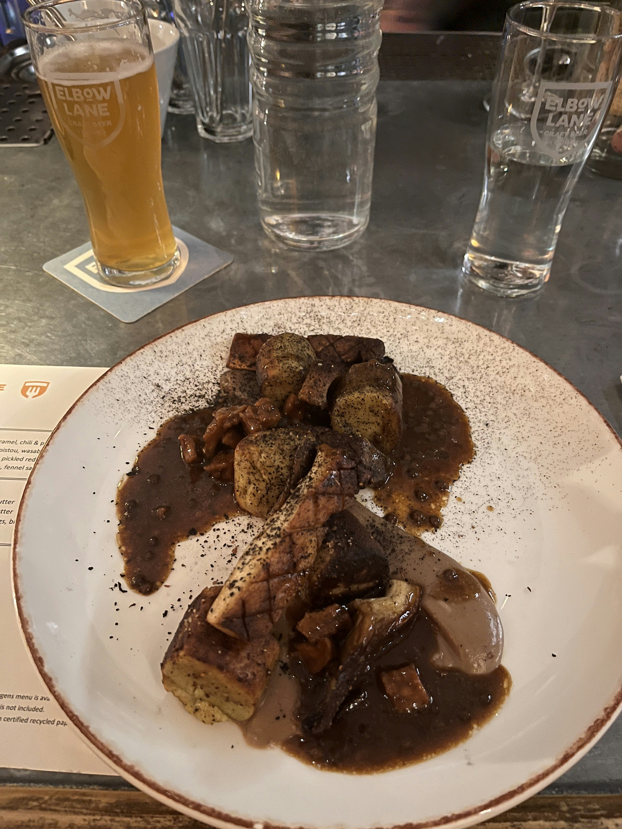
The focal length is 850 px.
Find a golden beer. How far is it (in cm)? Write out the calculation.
Position in the image: (113, 146)
Edge pixels: (86, 43), (143, 270)
Size in the image = √((143 - 86)² + (270 - 43)²) = 234 px
Actual size ≈ 12.7 cm
Distance from the camera = focal length × actual size / size in the image = 850 × 12.7 / 234 = 46.1 cm
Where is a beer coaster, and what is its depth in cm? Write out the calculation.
Position in the image: (138, 297)
Edge pixels: (46, 272), (232, 260)
Size in the image = √((232 - 46)² + (272 - 260)²) = 186 px
Actual size ≈ 12.3 cm
Distance from the camera = focal length × actual size / size in the image = 850 × 12.3 / 186 = 56.2 cm
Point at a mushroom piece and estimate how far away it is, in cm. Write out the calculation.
Position in the image: (284, 550)
Edge pixels: (229, 633), (345, 457)
Size in the image = √((345 - 229)² + (633 - 457)²) = 211 px
Actual size ≈ 8.6 cm
Distance from the camera = focal length × actual size / size in the image = 850 × 8.6 / 211 = 34.6 cm
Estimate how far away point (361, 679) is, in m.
0.330
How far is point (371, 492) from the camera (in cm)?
40.5
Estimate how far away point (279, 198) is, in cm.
58.5
